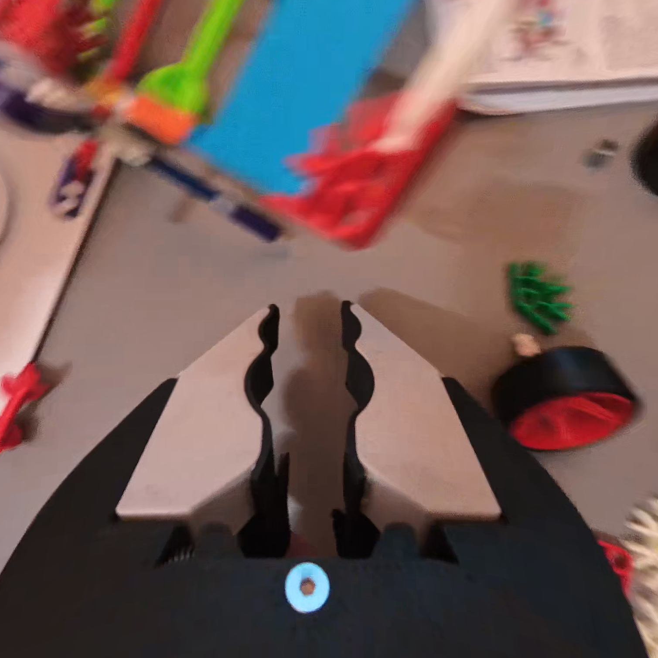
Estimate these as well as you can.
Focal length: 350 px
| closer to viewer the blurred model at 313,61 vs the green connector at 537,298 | the blurred model |
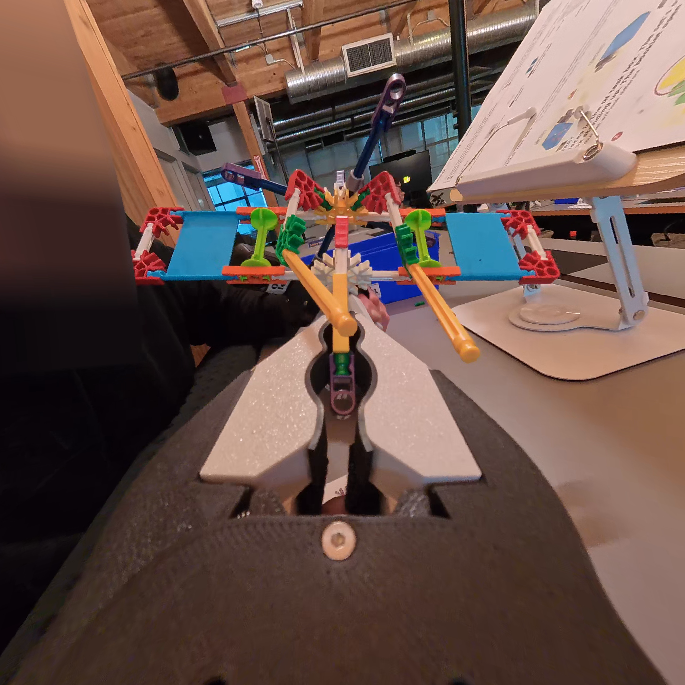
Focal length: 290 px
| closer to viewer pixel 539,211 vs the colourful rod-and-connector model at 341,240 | the colourful rod-and-connector model at 341,240 |
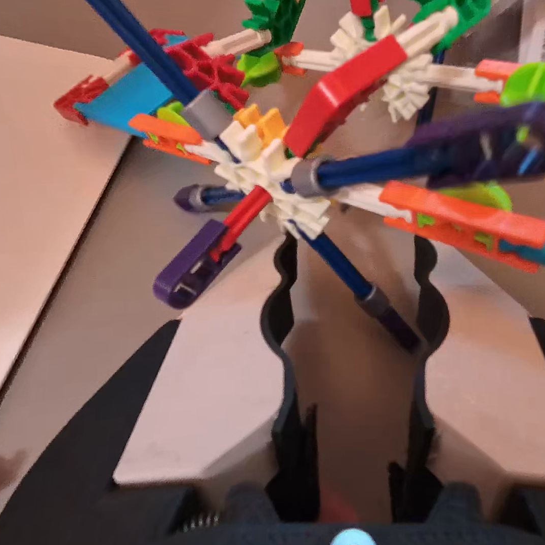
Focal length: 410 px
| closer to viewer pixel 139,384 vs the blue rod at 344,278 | pixel 139,384 |
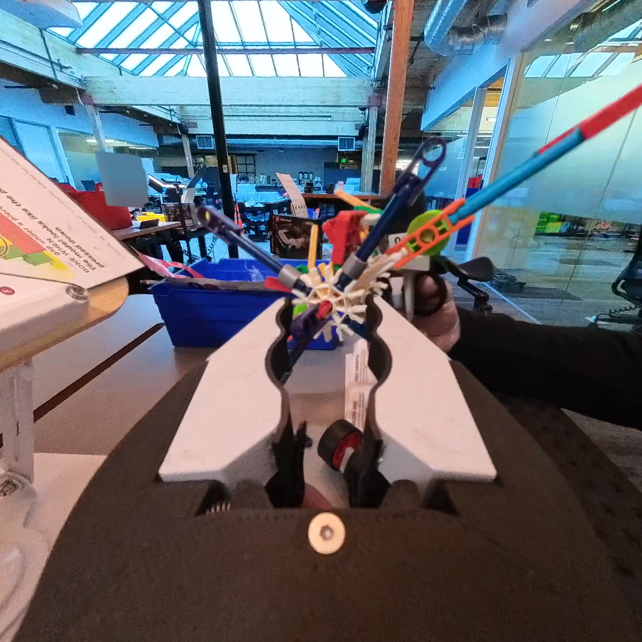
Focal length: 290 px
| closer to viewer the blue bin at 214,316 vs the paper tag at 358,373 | the paper tag |
